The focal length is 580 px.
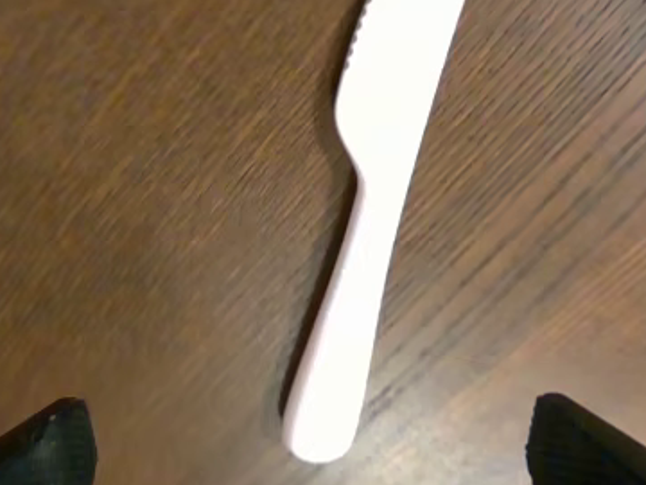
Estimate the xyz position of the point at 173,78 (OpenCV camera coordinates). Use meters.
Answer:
(-0.035, -0.039, 0.136)

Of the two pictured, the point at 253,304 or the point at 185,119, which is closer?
the point at 185,119

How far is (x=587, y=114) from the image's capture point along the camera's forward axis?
143 millimetres

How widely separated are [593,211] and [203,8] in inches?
4.39

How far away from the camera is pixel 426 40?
132 millimetres

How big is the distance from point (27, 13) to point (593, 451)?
13.9 centimetres

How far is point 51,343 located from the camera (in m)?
0.170

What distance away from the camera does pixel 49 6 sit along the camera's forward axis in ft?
0.420

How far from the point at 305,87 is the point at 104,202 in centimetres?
6.0

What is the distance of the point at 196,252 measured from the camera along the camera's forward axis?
0.157 m

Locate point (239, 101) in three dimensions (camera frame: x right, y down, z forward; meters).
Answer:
(-0.020, -0.034, 0.139)

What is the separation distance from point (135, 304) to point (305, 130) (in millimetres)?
70

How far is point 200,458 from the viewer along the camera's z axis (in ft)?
0.628

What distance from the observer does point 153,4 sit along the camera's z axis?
12.8 cm

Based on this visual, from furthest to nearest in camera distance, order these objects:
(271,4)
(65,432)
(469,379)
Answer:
1. (469,379)
2. (271,4)
3. (65,432)

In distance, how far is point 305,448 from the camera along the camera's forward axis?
183 mm

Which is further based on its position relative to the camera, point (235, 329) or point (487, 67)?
point (235, 329)

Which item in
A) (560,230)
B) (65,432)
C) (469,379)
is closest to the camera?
(65,432)

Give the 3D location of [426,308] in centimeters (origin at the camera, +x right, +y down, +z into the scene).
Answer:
(2.9, 1.9, 16.7)

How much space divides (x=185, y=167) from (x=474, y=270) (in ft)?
0.271

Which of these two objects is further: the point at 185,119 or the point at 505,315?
the point at 505,315

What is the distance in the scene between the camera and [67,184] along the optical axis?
14.7 cm

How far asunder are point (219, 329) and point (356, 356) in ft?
0.132
